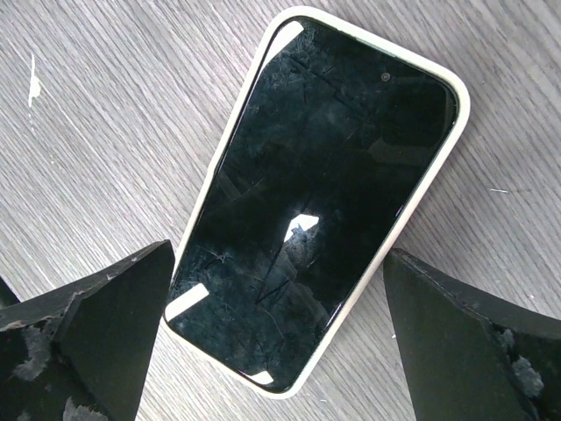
From where the picture was taken, the point at (x=36, y=53) is about 17cm away.
Going straight from the point at (x=159, y=139) to the point at (x=496, y=347) covers 15cm.
Going straight from the point at (x=53, y=378) to the point at (x=249, y=324) covers 10cm.
The Euclidean distance from the point at (x=11, y=274) to the point at (x=485, y=359) measures 24cm.
